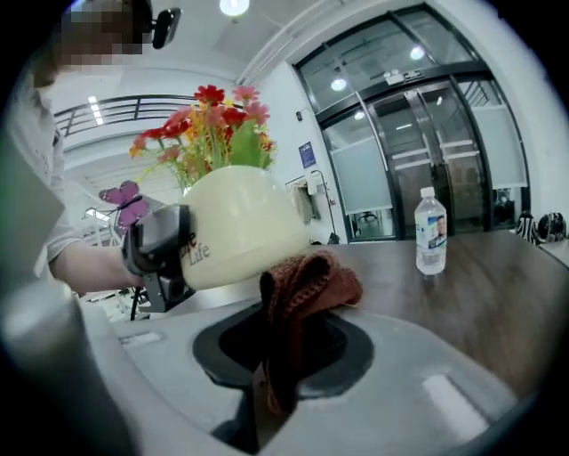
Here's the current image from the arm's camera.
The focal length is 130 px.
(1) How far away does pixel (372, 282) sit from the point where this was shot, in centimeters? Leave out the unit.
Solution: 28.9
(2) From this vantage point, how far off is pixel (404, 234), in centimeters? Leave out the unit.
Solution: 186.6
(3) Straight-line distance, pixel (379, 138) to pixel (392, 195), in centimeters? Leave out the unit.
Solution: 97.3
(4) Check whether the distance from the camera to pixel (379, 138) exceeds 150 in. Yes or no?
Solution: no
